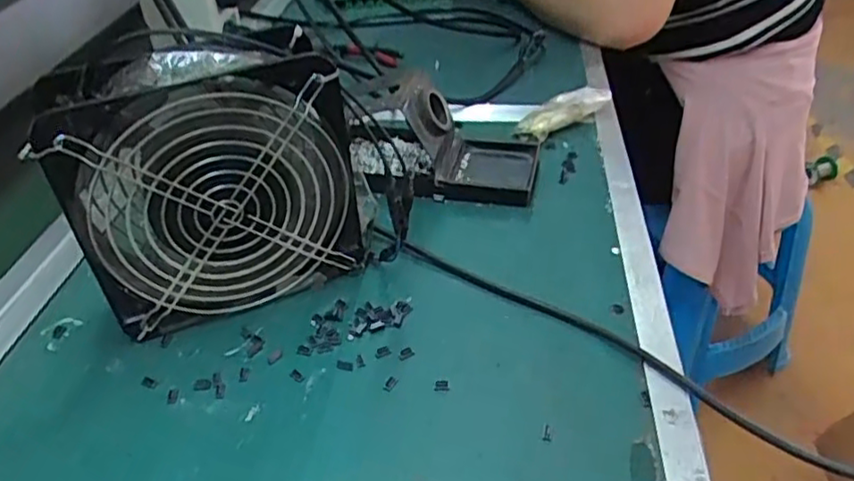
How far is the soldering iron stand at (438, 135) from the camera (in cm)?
49.4
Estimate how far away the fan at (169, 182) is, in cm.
37.5
